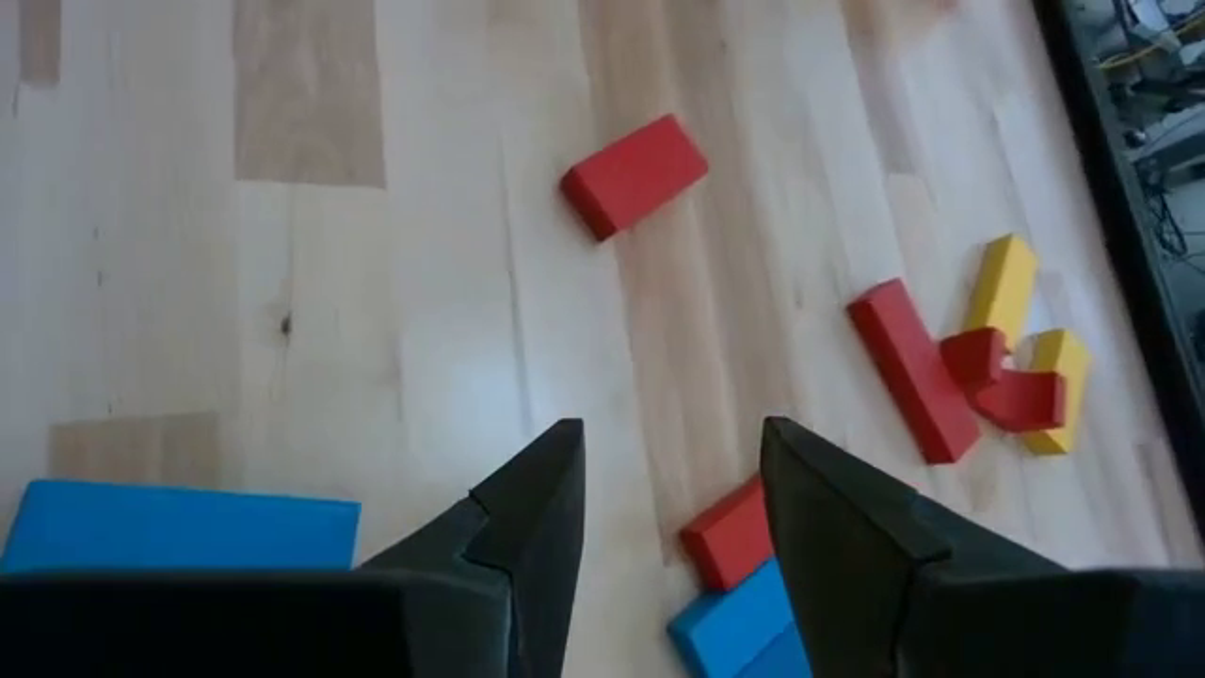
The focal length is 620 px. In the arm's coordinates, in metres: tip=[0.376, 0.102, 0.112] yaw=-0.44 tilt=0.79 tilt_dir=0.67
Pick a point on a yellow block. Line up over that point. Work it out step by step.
Yellow block: pixel (1002, 294)
Going straight down, the gripper lands at: (504, 497)
Gap right in the picture ≈ 0.272 m
Gap up in the picture ≈ 0.119 m
Picture right, in the arm's axes = (cos(yaw), sin(yaw)) = (cos(-0.44), sin(-0.44)) = (0.905, -0.426)
Picture up, in the arm's axes = (-sin(yaw), cos(yaw)) = (0.426, 0.905)
Move = gap right * picture right + gap up * picture up = 0.272 * (0.905, -0.426) + 0.119 * (0.426, 0.905) = (0.297, -0.008) m
Target = tip + move = (0.376, 0.102) + (0.297, -0.008) = (0.673, 0.094) m
Length of the move = sqrt(0.297^2 + (-0.008)^2) = 0.297 m
Already lined up (within 0.02 m)? 0.297 >= 0.02, so no
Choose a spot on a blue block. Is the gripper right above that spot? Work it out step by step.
Blue block: pixel (89, 526)
Going straight down, the gripper lands at: (504, 497)
Gap right in the picture ≈ -0.105 m
Gap up in the picture ≈ -0.013 m
Picture right, in the arm's axes = (cos(yaw), sin(yaw)) = (cos(-0.44), sin(-0.44)) = (0.905, -0.426)
Picture up, in the arm's axes = (-sin(yaw), cos(yaw)) = (0.426, 0.905)
Move = gap right * picture right + gap up * picture up = -0.105 * (0.905, -0.426) + (-0.013) * (0.426, 0.905) = (-0.101, 0.033) m
Target = tip + move = (0.376, 0.102) + (-0.101, 0.033) = (0.275, 0.135) m
Length of the move = sqrt((-0.101)^2 + 0.033^2) = 0.106 m
Lined up (within 0.02 m)? 0.106 >= 0.02, so no
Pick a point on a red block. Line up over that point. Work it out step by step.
Red block: pixel (642, 170)
Going straight down, the gripper lands at: (504, 497)
Gap right in the picture ≈ 0.043 m
Gap up in the picture ≈ 0.129 m
Picture right, in the arm's axes = (cos(yaw), sin(yaw)) = (cos(-0.44), sin(-0.44)) = (0.905, -0.426)
Picture up, in the arm's axes = (-sin(yaw), cos(yaw)) = (0.426, 0.905)
Move = gap right * picture right + gap up * picture up = 0.043 * (0.905, -0.426) + 0.129 * (0.426, 0.905) = (0.094, 0.098) m
Target = tip + move = (0.376, 0.102) + (0.094, 0.098) = (0.470, 0.200) m
Length of the move = sqrt(0.094^2 + 0.098^2) = 0.136 m
Already lined up (within 0.02 m)? 0.136 >= 0.02, so no
